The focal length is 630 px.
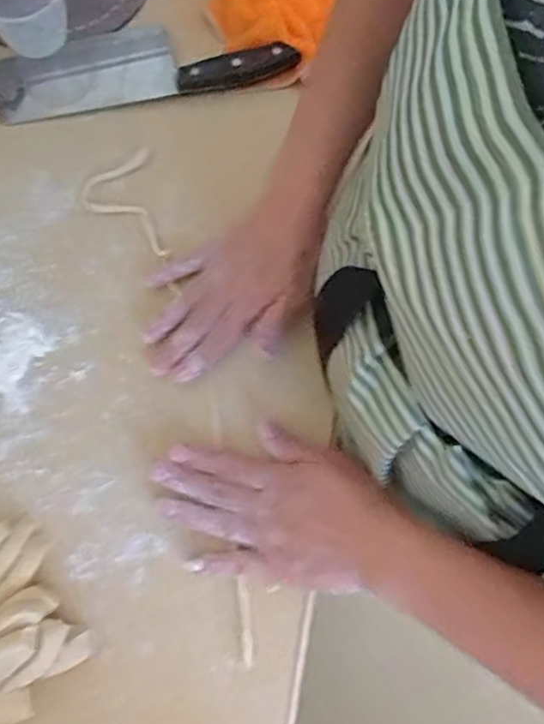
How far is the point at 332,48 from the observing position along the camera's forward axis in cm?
37.6

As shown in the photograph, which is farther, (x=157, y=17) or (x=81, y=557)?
(x=157, y=17)

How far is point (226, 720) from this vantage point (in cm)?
42.7

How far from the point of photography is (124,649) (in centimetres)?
42.9

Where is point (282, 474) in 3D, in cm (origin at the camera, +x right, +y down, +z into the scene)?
(0.6, 7.4, 44.4)

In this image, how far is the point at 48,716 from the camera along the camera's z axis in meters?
0.418

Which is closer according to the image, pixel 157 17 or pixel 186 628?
pixel 186 628

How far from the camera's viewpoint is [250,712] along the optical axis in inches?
16.90

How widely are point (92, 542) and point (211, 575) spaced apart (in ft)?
0.277

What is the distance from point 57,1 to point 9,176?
0.154 m

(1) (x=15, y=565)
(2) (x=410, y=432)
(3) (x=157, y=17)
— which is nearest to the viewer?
(2) (x=410, y=432)

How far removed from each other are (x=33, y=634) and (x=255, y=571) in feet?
0.455

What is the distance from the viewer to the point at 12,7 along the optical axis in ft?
1.729

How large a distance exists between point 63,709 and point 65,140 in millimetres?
419

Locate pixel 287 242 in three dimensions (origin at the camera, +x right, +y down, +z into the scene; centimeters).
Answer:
(1.0, -8.5, 43.4)

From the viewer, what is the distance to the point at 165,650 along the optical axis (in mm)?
433

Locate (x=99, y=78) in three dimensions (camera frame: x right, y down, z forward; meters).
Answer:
(-0.158, -0.258, 0.532)

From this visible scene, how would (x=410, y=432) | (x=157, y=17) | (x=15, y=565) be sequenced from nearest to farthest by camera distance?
(x=410, y=432) < (x=15, y=565) < (x=157, y=17)

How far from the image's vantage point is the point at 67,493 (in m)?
0.450

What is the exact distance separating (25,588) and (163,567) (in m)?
0.087

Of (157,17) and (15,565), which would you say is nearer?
(15,565)

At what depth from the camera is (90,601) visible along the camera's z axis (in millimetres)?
433

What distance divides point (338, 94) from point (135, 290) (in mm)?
214
